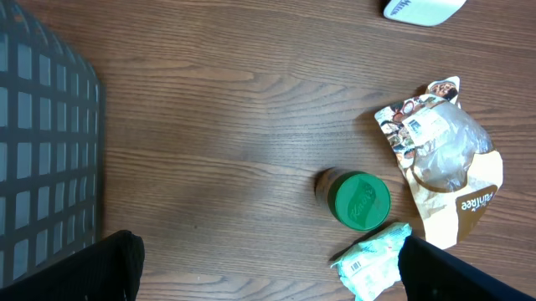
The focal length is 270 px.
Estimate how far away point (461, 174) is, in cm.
35.6
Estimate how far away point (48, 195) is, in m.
0.22
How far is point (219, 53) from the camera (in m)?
0.37
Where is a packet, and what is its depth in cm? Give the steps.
Location: (449, 160)
Edge pixels: (420, 95), (474, 225)
Apparent size = sqrt((474 - 420)^2 + (225 - 95)^2) = 141 px
Physical size ≈ 18.7 cm
Distance from the camera = focal length * physical size / apparent size = 270 * 18.7 / 141 = 35.8 cm
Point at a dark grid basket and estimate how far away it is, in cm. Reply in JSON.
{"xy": [51, 86], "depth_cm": 22.0}
